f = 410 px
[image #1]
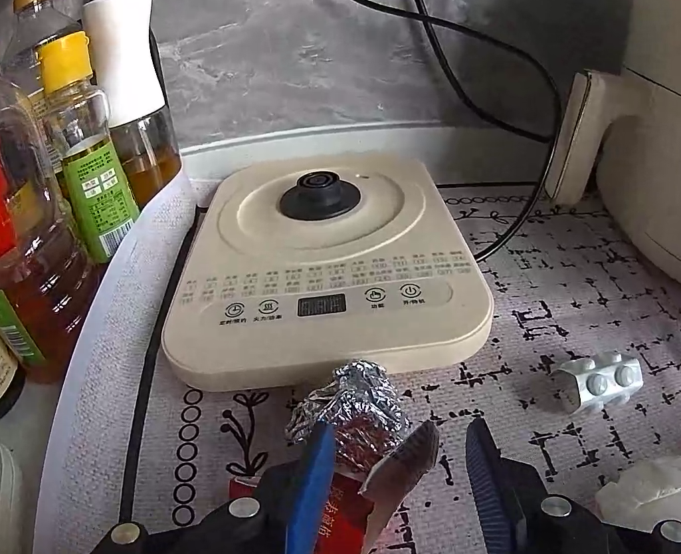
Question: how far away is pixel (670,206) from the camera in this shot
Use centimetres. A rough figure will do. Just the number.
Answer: 21

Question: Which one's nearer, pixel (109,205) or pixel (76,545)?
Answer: pixel (76,545)

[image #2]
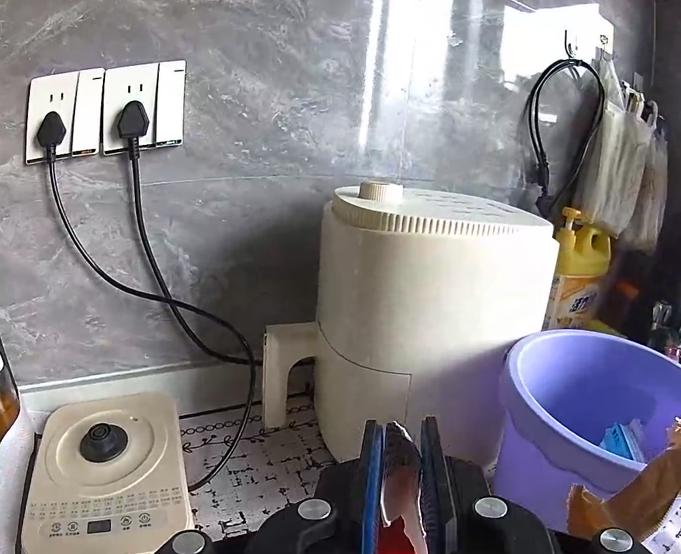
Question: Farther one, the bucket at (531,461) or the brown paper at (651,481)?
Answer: bucket

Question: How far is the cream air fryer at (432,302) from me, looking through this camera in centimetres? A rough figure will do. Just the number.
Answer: 29

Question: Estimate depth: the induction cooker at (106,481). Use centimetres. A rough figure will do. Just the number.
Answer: 30

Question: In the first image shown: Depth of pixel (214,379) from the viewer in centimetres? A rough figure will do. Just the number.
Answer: 18

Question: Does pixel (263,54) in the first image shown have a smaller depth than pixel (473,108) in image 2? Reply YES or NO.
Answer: YES

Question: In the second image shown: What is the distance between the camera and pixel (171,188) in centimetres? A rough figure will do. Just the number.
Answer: 40

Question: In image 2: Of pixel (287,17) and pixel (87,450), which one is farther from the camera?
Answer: pixel (287,17)

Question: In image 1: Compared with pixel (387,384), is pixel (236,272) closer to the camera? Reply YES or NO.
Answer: NO

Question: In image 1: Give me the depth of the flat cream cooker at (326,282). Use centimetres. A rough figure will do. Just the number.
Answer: 22

